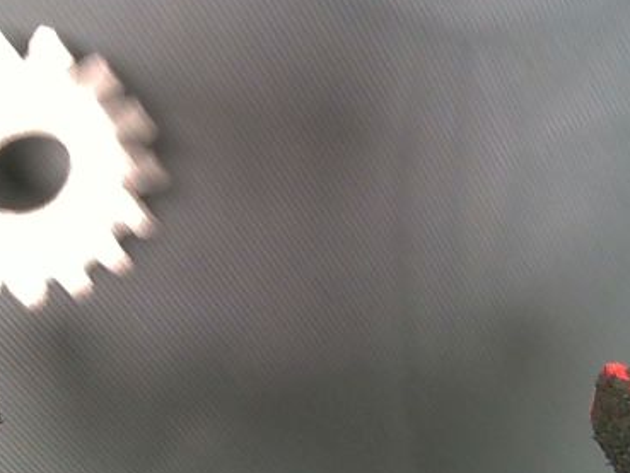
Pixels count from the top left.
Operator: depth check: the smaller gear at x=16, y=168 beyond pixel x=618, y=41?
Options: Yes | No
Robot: No
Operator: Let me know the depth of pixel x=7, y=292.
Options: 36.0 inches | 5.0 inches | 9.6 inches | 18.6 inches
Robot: 5.0 inches
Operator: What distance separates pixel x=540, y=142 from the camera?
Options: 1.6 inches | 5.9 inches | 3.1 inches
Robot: 5.9 inches
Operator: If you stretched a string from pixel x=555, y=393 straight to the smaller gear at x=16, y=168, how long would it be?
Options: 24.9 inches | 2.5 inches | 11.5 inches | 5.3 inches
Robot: 5.3 inches
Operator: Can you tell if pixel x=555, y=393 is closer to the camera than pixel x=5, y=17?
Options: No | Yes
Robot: No
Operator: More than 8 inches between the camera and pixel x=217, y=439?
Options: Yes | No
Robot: No
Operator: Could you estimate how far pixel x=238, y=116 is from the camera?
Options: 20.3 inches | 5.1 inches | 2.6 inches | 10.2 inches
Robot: 5.1 inches
